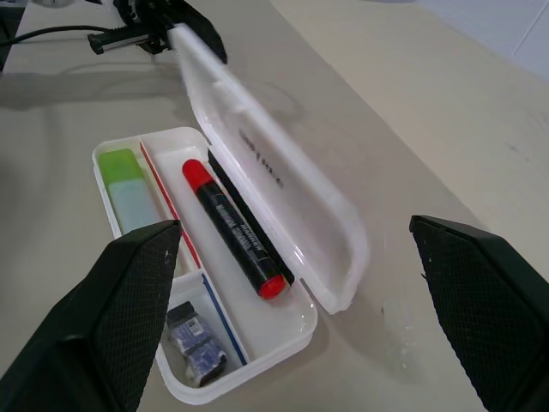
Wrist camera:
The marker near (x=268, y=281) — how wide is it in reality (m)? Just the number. 0.018
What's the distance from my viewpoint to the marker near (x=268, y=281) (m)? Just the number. 0.200
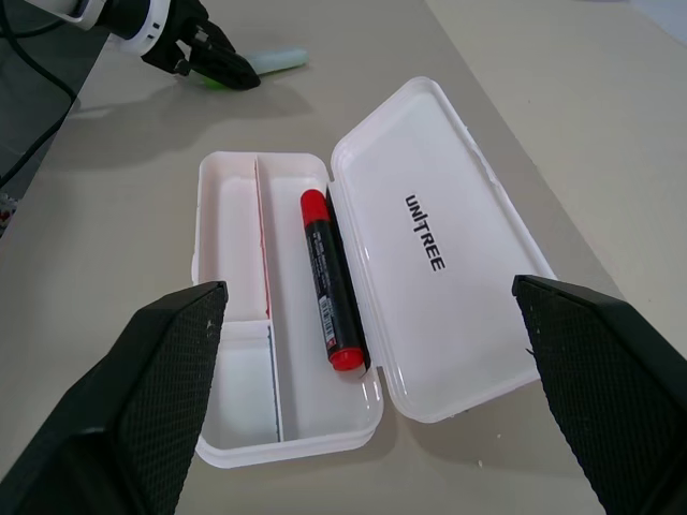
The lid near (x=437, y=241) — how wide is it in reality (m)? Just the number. 0.093
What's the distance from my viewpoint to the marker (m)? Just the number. 0.211
